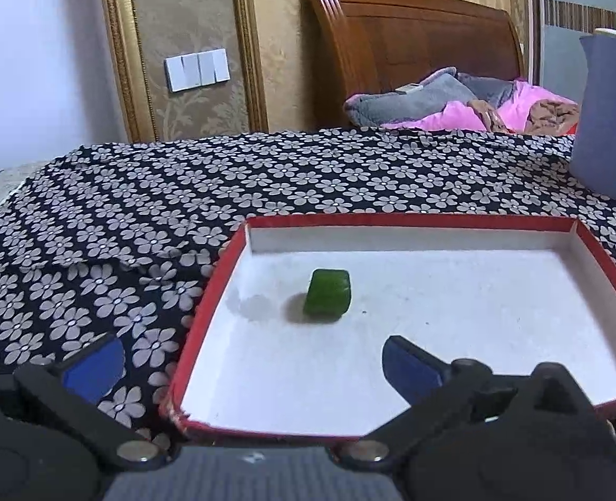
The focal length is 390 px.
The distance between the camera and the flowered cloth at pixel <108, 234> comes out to 39.3 centimetres.
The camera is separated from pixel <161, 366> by 23.5 centimetres.
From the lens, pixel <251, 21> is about 93.3 centimetres away.
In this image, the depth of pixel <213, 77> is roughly 93.7 centimetres.
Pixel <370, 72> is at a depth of 120.9 centimetres.
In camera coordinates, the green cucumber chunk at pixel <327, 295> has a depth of 26.3 centimetres.
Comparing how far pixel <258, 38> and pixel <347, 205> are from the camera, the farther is pixel <258, 38>.
